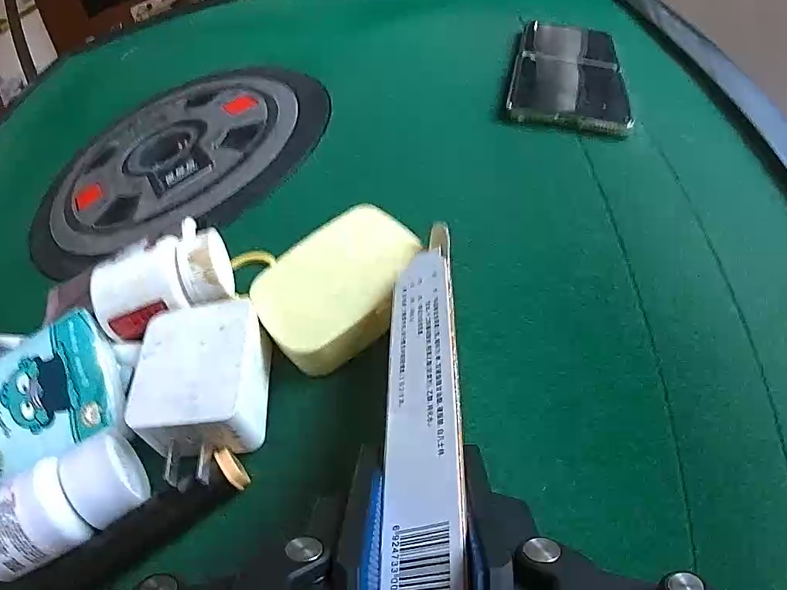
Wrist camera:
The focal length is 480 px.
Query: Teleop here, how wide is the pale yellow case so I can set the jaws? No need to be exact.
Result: approximately 0.06 meters
